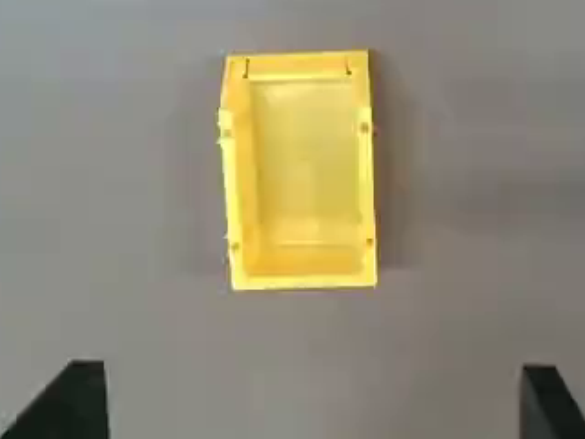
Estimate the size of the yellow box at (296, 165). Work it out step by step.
True span ~ 18.6 cm
Edges: (292, 53), (302, 288)
Span in pixels = sqrt((302 - 292)**2 + (288 - 53)**2) = 235 px
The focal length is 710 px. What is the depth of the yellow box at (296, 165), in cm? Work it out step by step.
Depth = focal length * true span / span in pixels = 710 * 18.6 / 235 = 56.2 cm
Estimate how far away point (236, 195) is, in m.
0.542
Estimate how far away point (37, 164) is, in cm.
60.9
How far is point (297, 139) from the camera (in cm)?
60.2
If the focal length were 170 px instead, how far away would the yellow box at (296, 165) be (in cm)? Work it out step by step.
Depth = focal length * true span / span in pixels = 170 * 18.6 / 235 = 13.5 cm
